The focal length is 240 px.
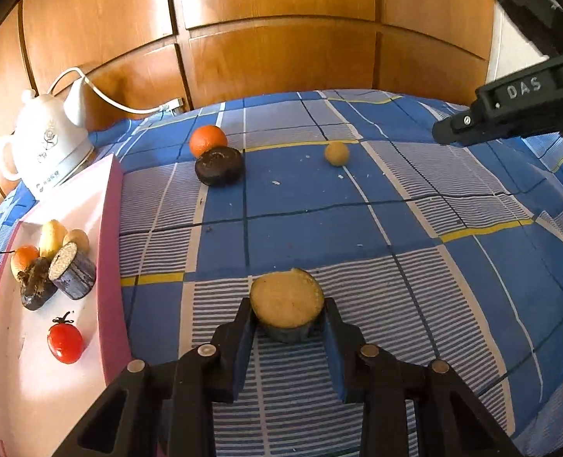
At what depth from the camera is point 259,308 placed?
100mm

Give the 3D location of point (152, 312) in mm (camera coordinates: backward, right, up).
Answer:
(-123, -79, -50)

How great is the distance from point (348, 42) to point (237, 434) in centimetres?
56.8

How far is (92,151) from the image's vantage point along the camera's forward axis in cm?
31.9

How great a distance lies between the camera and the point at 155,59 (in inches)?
12.73

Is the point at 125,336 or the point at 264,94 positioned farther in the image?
the point at 264,94

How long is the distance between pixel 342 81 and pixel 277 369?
0.514 metres

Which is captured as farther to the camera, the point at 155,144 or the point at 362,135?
the point at 155,144

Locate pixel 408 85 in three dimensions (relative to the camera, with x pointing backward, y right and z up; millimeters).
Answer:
(-428, 293, 342)

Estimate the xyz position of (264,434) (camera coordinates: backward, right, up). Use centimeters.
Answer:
(-7.6, -0.8, -9.1)

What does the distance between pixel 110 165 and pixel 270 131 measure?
19.2 centimetres

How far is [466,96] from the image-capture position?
0.435 m

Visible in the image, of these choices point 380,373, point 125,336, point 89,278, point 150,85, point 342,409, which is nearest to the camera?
point 380,373

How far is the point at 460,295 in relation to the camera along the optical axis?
4.57 inches

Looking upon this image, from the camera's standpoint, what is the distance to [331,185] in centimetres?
20.0

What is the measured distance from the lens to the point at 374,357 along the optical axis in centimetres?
6.7

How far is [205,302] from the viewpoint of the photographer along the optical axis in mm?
129

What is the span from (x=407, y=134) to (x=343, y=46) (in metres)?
0.259

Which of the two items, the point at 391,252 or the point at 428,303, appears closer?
the point at 428,303

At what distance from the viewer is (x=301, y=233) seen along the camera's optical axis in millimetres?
163

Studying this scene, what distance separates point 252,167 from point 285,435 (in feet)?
0.704

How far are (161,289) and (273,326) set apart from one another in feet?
0.268

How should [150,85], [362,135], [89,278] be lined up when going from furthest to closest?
1. [150,85]
2. [362,135]
3. [89,278]
